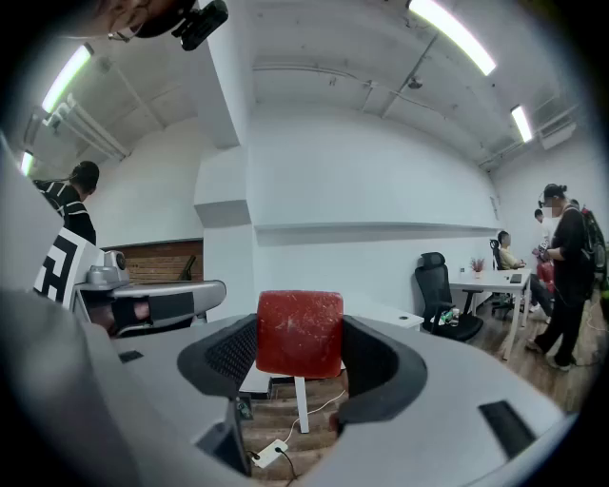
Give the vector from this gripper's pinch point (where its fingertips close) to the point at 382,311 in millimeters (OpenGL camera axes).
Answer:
(570, -439, -804)

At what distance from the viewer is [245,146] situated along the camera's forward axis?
95.4cm

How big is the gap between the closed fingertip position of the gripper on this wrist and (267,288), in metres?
1.114

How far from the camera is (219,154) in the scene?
0.919 m

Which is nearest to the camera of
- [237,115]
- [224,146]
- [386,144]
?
[237,115]

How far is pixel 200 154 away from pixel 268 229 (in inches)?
40.75

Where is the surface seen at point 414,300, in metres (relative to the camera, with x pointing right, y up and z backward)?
(1.165, -0.599, -1.246)

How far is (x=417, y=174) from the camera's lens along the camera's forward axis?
132.6cm

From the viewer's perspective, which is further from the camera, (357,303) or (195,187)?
(357,303)

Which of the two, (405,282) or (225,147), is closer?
(225,147)

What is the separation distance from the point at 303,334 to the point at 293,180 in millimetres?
1209

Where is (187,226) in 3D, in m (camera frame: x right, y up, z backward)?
(-0.958, 0.138, -0.997)

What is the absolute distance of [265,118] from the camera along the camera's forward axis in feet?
4.042

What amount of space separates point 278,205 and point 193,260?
832 mm

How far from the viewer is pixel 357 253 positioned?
1254 millimetres

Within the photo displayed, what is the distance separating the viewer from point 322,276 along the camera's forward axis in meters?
1.193

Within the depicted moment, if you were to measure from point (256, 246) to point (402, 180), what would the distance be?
1.575 metres

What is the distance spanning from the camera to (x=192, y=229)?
0.999 metres

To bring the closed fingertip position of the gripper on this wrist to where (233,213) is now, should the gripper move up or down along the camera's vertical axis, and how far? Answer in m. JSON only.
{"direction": "up", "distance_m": 0.264}

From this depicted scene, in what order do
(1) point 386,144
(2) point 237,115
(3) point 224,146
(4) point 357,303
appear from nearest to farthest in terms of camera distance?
(2) point 237,115 < (3) point 224,146 < (4) point 357,303 < (1) point 386,144

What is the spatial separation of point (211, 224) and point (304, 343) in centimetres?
114.9

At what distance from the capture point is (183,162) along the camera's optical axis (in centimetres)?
106.2

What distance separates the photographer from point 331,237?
125.1cm

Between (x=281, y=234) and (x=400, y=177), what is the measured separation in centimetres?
136.1

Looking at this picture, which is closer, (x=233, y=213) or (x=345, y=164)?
(x=233, y=213)

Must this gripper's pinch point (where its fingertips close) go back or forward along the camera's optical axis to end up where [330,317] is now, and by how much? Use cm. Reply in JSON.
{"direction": "back", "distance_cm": 2.3}

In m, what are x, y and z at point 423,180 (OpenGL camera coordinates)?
(1.411, 0.746, -1.326)
